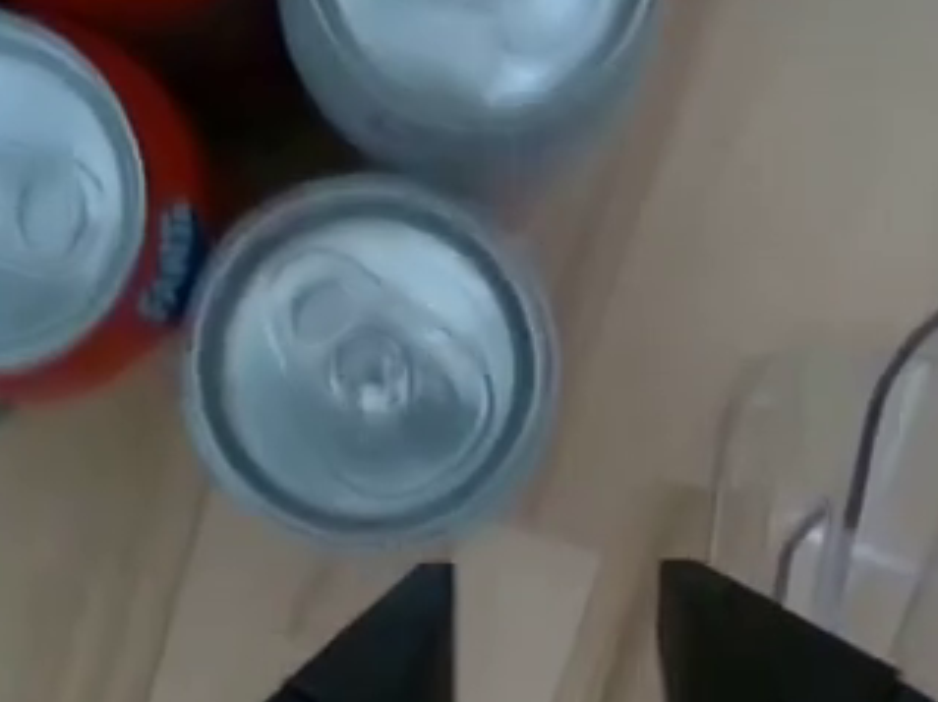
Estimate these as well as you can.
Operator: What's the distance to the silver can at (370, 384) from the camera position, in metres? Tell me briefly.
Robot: Seen from the camera, the silver can at (370, 384) lies at a depth of 0.151 m.
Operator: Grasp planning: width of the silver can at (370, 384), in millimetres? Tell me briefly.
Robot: For the silver can at (370, 384), the width is 59 mm.
